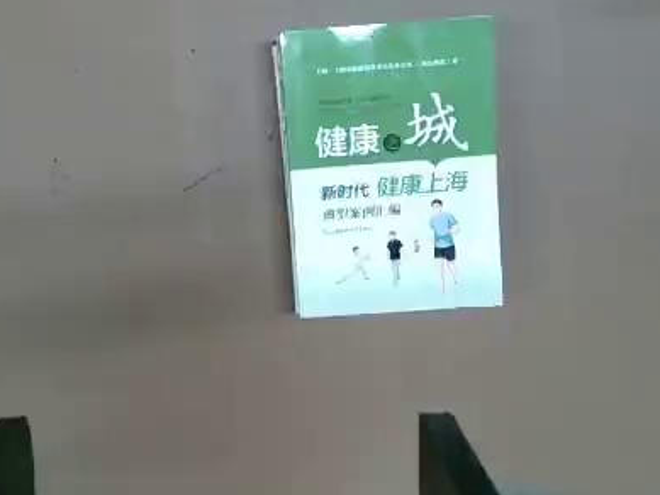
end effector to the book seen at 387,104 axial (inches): 15.4
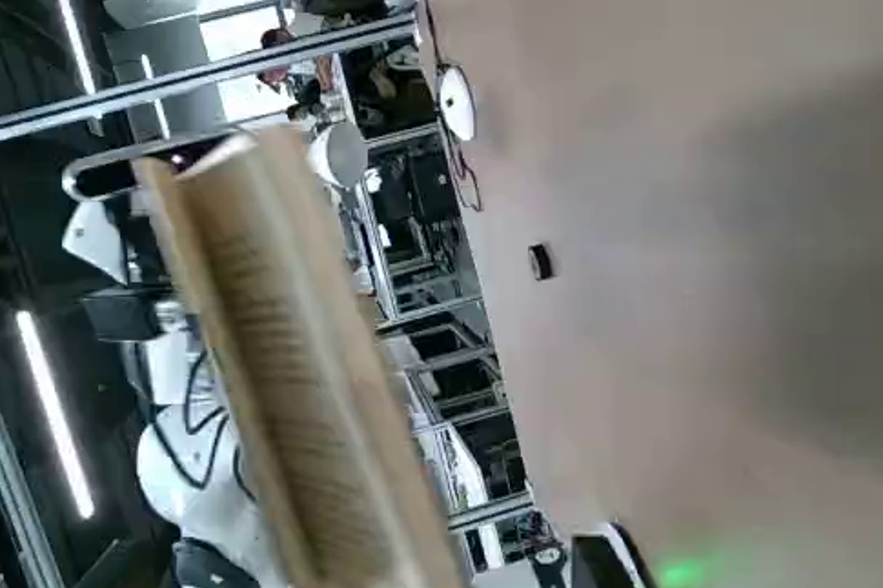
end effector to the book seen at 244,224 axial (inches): 2.6
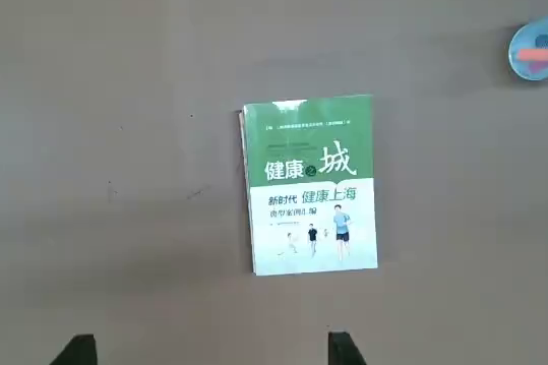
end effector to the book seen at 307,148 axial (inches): 15.5
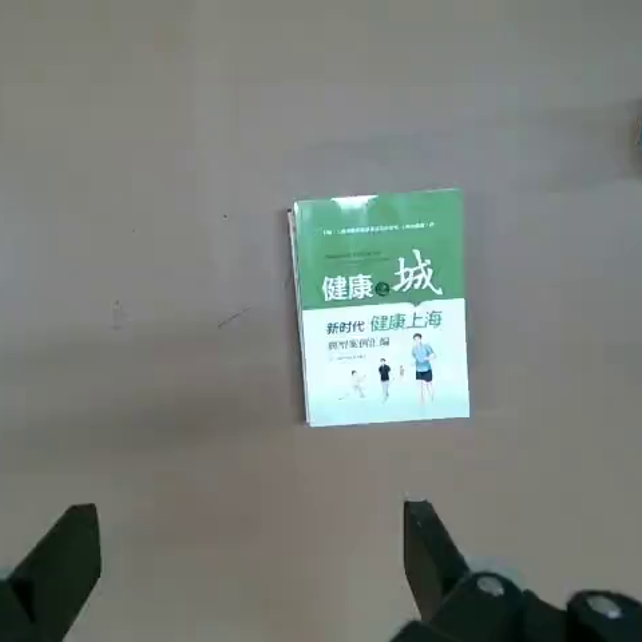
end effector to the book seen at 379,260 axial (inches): 15.5
